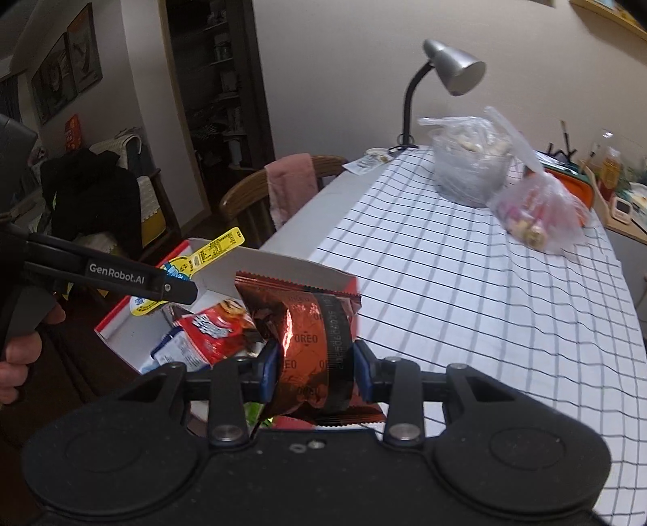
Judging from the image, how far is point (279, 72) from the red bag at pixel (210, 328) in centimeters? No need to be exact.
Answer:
The actual distance between point (279, 72) and the red bag at pixel (210, 328) is close to 108cm.
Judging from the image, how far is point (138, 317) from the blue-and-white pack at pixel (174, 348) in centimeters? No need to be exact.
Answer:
The actual distance between point (138, 317) and the blue-and-white pack at pixel (174, 348) is close to 8cm.
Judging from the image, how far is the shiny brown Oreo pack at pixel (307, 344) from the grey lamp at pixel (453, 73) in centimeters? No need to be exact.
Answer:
The actual distance between the shiny brown Oreo pack at pixel (307, 344) and the grey lamp at pixel (453, 73) is close to 74cm.
